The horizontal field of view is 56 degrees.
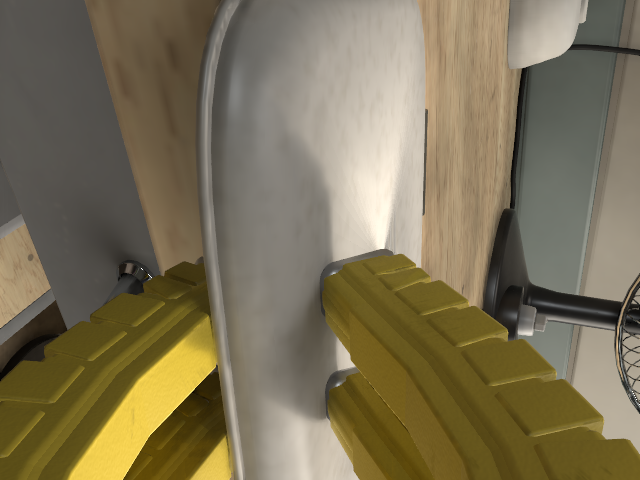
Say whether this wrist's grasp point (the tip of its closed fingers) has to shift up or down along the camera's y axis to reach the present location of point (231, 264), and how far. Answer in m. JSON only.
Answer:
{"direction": "up", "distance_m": 0.021}

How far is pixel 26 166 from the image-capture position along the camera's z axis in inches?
10.06

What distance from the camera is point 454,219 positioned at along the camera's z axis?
40.4 centimetres

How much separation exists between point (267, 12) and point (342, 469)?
0.122 metres

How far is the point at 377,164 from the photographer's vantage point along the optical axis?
169 millimetres

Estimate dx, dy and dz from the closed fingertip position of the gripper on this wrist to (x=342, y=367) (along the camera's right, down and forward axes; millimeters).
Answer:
(12, 8, 13)

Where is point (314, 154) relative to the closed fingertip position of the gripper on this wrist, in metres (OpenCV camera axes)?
(0.005, -0.042, -0.022)

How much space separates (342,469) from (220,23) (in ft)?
0.401

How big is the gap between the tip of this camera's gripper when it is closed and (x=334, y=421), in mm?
20

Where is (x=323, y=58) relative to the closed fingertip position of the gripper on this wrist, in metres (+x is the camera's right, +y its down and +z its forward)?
(0.007, -0.062, -0.023)

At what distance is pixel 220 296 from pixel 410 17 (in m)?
0.116

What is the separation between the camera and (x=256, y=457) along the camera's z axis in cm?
13.4

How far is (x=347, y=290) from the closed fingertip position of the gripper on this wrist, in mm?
28

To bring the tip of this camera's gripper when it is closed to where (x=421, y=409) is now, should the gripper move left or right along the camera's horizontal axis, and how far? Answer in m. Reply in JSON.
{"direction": "right", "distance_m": 0.022}

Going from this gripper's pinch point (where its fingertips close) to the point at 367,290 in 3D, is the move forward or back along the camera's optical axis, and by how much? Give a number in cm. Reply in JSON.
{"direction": "back", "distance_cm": 2.2}

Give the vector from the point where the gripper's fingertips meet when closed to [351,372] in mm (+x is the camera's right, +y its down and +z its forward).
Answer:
(14, 7, 2)

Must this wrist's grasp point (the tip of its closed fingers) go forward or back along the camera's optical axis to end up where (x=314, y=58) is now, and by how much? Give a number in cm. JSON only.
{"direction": "back", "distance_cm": 2.7}

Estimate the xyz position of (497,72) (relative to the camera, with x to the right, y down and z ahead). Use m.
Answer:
(0.151, -0.142, 0.513)

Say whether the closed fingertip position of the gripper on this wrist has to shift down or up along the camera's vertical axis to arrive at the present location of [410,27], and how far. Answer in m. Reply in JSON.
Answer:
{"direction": "up", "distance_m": 0.091}

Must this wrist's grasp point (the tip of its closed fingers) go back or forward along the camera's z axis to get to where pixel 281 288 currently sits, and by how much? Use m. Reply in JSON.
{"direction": "back", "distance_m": 0.025}
